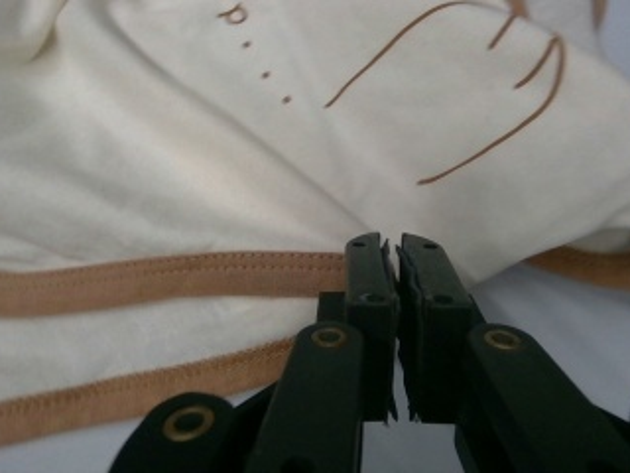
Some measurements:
> Relative to the camera, is the spot at pixel (60,26) farther off than the spot at pixel (262,288)? Reply YES or NO.
YES
> The spot at pixel (463,215) is how far from the camera? (in cm) Round it.
About 10 centimetres
> Compared to the spot at pixel (589,97), how much farther from the lens is the spot at pixel (162,56)? (in cm) Round it.
About 3 centimetres
